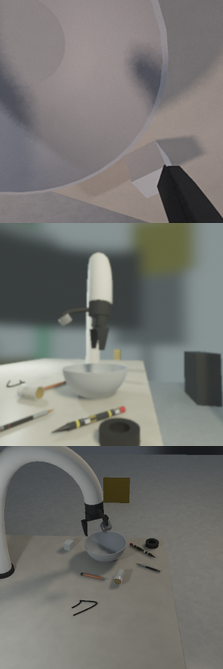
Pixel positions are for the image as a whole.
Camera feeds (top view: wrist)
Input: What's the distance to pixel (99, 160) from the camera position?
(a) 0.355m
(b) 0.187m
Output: (b) 0.187m
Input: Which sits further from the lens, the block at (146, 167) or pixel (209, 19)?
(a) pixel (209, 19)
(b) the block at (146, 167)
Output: (b) the block at (146, 167)
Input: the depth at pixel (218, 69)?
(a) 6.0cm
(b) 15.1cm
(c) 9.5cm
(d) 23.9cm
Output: (d) 23.9cm
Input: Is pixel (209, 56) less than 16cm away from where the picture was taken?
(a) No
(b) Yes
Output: (a) No
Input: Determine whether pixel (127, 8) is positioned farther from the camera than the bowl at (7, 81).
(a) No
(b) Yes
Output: (a) No
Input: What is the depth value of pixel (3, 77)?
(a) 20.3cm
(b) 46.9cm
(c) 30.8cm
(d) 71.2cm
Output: (a) 20.3cm
